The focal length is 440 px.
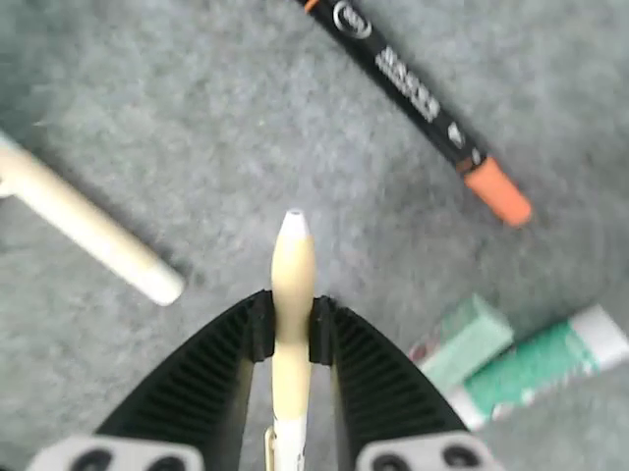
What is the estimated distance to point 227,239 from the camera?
165mm

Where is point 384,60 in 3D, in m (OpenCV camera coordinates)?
(0.018, -0.051, 0.130)

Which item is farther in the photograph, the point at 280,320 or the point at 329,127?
the point at 329,127

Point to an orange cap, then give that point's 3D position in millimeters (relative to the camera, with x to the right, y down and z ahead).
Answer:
(499,192), at (58, -14, 146)

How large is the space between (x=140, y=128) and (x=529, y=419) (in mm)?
203

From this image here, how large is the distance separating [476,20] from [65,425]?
0.773ft

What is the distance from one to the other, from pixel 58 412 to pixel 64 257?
83 millimetres

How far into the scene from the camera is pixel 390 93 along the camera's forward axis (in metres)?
0.14

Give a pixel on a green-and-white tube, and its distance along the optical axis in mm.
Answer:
[536, 358], 170 mm

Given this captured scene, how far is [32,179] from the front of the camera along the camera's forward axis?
5.71 inches

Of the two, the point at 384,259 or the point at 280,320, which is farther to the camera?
the point at 384,259

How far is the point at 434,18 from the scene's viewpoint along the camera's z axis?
0.435 feet

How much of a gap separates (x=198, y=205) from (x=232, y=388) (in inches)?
3.23

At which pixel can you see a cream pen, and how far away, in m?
[292, 275], 0.117 m

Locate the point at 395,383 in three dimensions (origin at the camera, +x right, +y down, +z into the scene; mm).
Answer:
(15, 31, 95)

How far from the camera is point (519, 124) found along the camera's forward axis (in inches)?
5.76

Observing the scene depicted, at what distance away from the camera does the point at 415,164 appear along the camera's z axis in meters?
0.15

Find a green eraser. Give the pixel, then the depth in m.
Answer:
[462, 343], 0.168 m

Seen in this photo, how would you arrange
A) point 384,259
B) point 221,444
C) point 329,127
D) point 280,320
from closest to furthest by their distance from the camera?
point 221,444 < point 280,320 < point 329,127 < point 384,259

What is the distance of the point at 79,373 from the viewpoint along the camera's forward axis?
0.630ft

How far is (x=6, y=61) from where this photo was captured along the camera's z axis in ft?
0.45
